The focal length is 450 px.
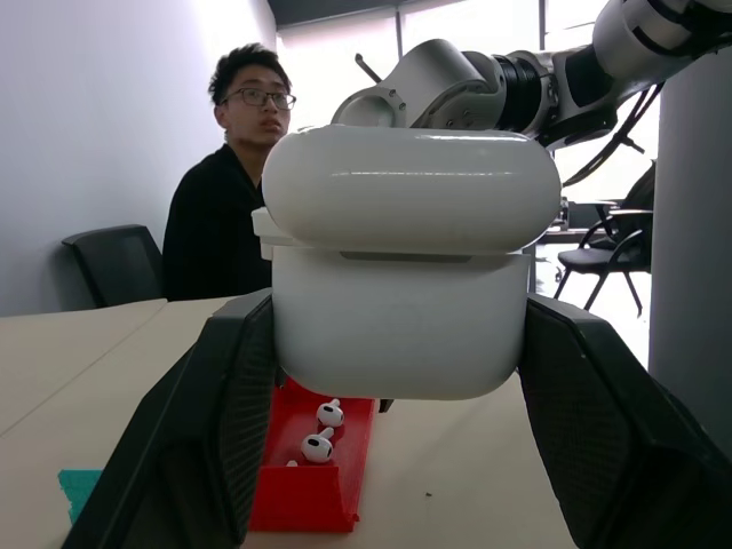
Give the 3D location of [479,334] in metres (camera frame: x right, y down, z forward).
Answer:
(0.021, 0.011, 0.083)

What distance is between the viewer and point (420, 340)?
8.3 cm

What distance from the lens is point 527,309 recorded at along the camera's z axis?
89 mm

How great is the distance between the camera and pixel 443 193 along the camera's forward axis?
0.242ft

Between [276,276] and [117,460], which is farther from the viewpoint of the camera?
[276,276]

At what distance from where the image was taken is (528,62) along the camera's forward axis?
1.046ft

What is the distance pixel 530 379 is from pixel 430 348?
2.2 centimetres

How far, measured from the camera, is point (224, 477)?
63 mm

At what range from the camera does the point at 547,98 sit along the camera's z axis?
32.0 centimetres

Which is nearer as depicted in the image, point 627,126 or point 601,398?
point 601,398

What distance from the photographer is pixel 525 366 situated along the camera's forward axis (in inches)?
3.54

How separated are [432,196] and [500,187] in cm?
1.1

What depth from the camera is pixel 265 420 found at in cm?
8.4

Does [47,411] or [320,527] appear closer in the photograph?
[320,527]

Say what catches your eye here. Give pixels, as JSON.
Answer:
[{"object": "seated person", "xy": [236, 216]}]

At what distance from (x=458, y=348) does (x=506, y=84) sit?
0.27m

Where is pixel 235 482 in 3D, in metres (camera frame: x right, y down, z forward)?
(-0.019, 0.031, 0.066)

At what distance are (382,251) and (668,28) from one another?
287mm
